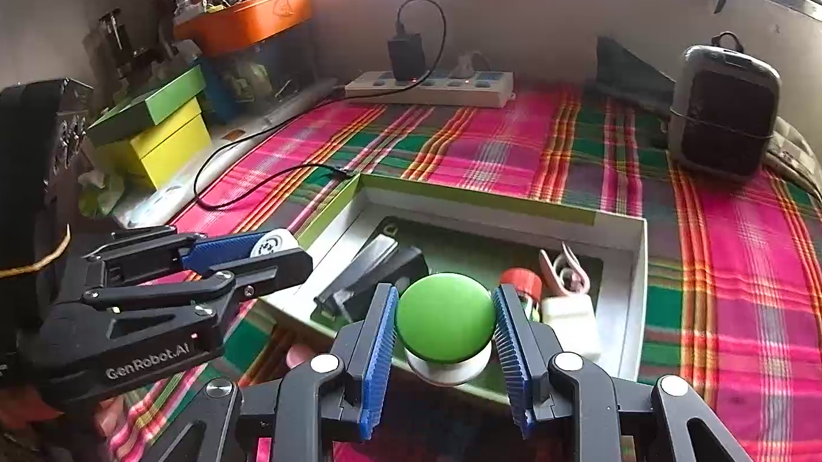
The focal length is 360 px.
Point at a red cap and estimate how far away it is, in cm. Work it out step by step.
Pixel: (529, 287)
Edge pixels: (505, 271), (542, 291)
Size in pixels = sqrt((542 - 505)**2 + (291 - 271)**2) = 42 px
Physical size ~ 2.6 cm
Depth = focal length * physical size / size in pixels = 360 * 2.6 / 42 = 22.3 cm
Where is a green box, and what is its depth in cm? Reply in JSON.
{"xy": [148, 109], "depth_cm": 36.9}
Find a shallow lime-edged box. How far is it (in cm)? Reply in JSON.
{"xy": [342, 227], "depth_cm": 30.3}
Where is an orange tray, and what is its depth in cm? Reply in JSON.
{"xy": [226, 31], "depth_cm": 46.6}
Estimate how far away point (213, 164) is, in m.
0.47
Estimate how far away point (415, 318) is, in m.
0.11
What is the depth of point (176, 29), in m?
0.50
